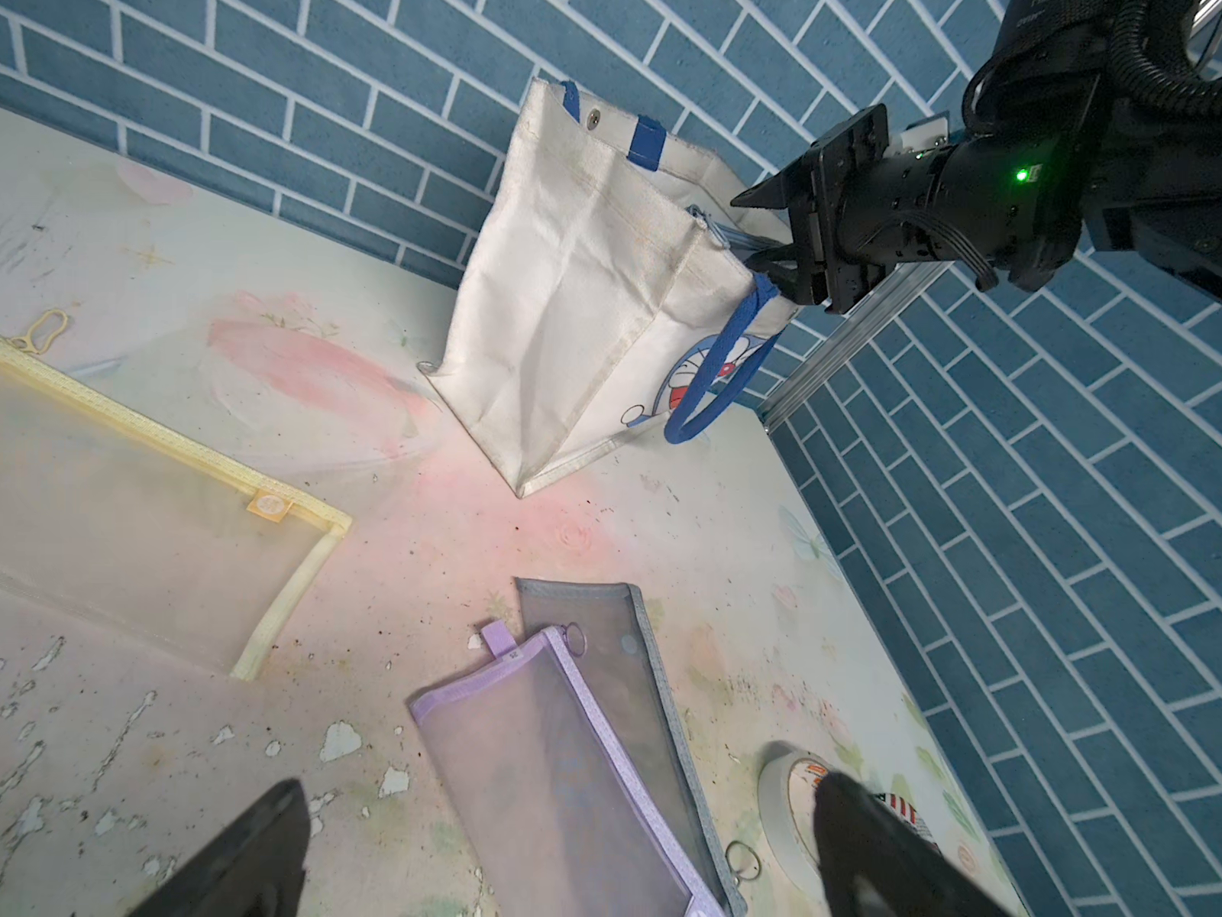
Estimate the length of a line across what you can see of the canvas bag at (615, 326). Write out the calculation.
Physical size ≈ 34.0 cm
Edges: (561, 476), (683, 142)
Size in the image = √((683 - 561)² + (476 - 142)²) = 356 px
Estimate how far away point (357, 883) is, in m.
0.245
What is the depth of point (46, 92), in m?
0.411
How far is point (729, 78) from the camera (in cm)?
50.4
